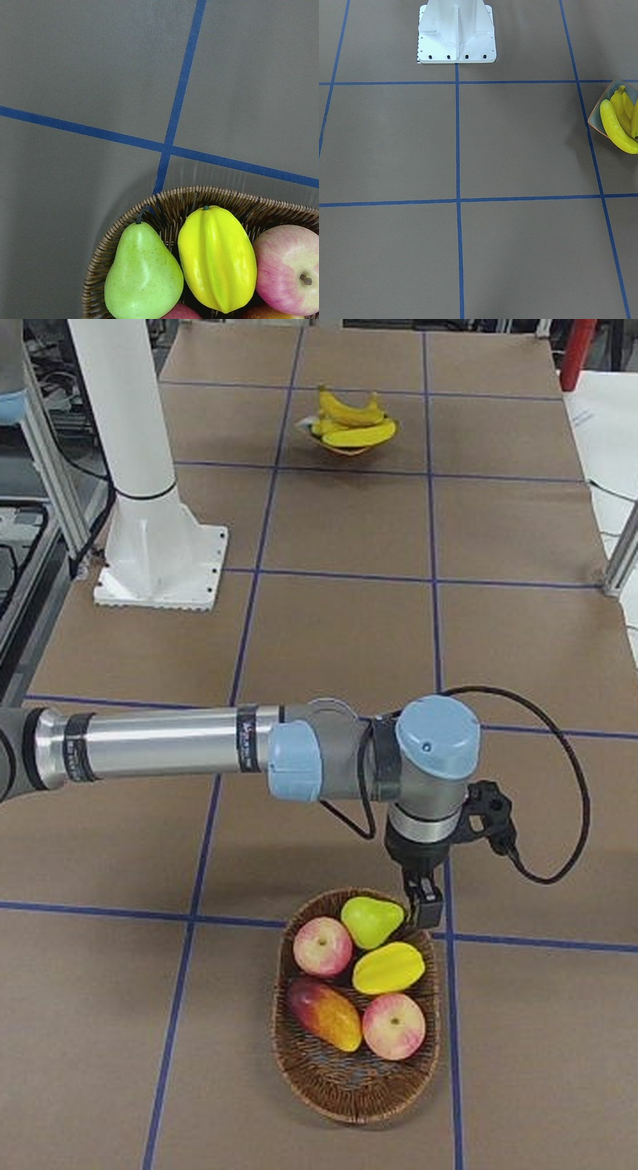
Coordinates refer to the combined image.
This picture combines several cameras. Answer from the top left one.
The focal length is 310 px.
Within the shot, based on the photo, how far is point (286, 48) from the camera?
347mm

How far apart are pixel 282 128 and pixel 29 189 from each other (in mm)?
290

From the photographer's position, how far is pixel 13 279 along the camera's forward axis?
335 millimetres

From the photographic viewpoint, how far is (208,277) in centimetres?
28.1

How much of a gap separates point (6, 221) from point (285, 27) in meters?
0.38

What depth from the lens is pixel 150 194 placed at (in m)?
0.34

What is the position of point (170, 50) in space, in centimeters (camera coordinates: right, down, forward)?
(1.1, -12.0, 33.9)

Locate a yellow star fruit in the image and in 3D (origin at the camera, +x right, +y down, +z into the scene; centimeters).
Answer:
(216, 259), at (5.2, 9.1, 27.9)

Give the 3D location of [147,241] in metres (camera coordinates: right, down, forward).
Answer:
(-0.011, 0.075, 0.283)

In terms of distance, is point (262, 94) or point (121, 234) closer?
point (121, 234)

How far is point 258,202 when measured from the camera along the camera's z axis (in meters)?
0.31

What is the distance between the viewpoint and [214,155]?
1.133 feet

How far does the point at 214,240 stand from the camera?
0.28 metres

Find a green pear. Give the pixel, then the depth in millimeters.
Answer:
[143,276], 272 millimeters

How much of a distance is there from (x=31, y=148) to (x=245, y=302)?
0.873ft

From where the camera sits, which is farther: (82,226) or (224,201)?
(82,226)

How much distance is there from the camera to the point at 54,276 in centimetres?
33.8

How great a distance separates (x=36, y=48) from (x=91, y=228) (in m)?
0.20
